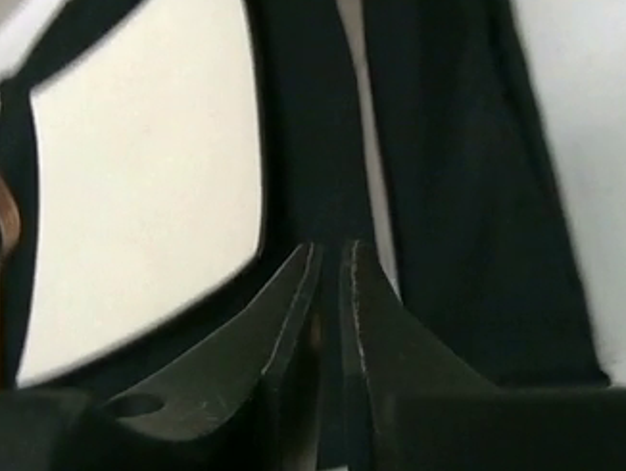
How far away does the surface at (281, 189) sit from the point where this was shot in millimetres?

I'd estimate 360 millimetres.

What depth does the camera see the surface at (93, 102) at in millimetres?

Looks like 491 millimetres.

Distance of the surface at (4, 156) relative to the surface at (93, 102) in millimetres?

I get 131 millimetres.

Measured from the camera, is the surface at (233, 100) farther than the surface at (89, 212)?

no

